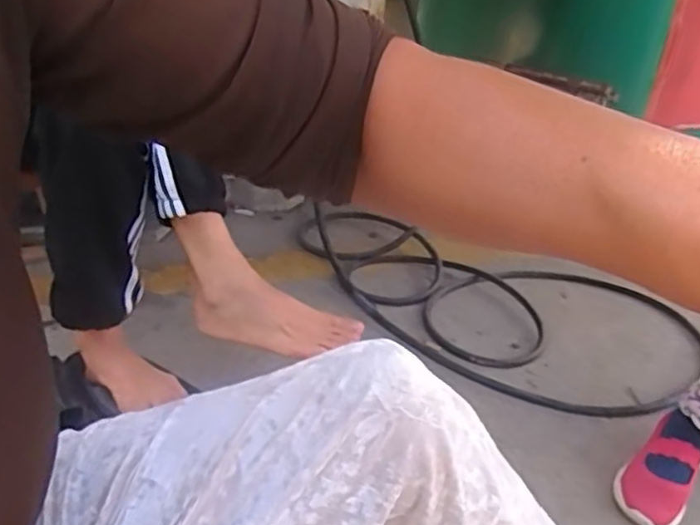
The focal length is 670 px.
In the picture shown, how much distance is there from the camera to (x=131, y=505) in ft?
1.49

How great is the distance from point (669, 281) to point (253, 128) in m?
0.18

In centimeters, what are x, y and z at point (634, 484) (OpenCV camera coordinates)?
(39.6, 31.0, 90.1)

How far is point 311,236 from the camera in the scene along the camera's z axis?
1.57 meters

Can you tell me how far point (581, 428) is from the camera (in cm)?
104.8

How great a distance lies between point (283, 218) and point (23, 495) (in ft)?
4.50

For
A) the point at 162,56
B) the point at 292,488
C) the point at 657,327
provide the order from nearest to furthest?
the point at 162,56 < the point at 292,488 < the point at 657,327

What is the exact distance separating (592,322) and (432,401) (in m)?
0.96

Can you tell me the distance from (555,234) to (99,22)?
7.28 inches

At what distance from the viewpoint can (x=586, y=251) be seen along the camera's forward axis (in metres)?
0.24

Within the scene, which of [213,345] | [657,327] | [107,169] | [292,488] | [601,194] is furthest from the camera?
[657,327]

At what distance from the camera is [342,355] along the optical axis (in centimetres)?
49.9

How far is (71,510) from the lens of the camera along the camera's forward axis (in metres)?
0.46

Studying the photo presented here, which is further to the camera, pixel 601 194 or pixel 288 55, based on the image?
pixel 288 55

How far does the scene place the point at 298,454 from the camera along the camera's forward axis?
0.46 meters

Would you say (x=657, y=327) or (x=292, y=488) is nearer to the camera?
(x=292, y=488)

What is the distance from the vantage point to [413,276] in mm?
1420

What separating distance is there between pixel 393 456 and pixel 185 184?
493mm

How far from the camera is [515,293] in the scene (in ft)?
4.55

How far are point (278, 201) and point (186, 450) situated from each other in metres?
1.19

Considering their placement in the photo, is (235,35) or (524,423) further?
(524,423)

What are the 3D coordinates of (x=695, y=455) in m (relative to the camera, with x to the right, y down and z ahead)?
(0.487, 0.272, 0.909)

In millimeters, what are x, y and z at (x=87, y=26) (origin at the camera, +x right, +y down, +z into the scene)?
(-95, -86, 250)
